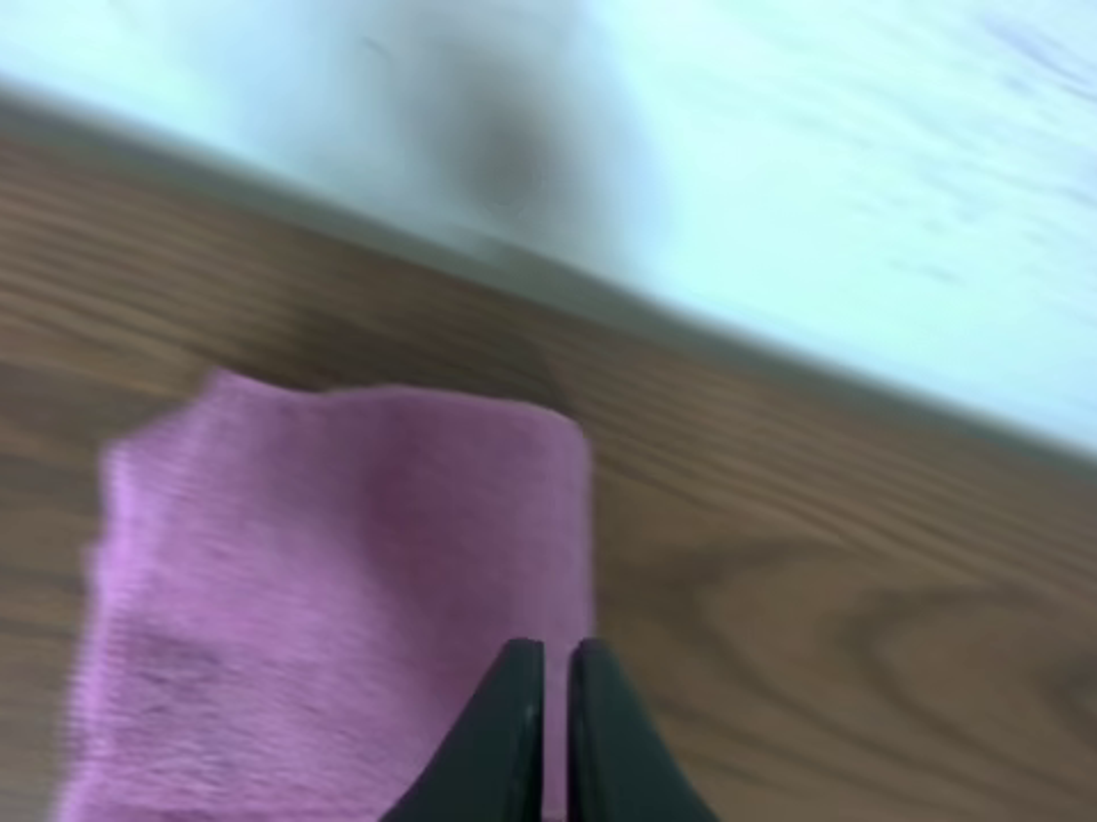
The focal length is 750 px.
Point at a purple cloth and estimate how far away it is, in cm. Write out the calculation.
Pixel: (346, 537)
Opposite edges: (92, 594), (589, 630)
Size in the image = √((589 - 92)² + (630 - 594)²) = 498 px
True size ≈ 14.6 cm
Depth = focal length × true size / size in the image = 750 × 14.6 / 498 = 22.0 cm
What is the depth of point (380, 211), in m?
0.299
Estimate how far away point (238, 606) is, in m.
0.211
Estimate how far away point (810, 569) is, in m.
0.308
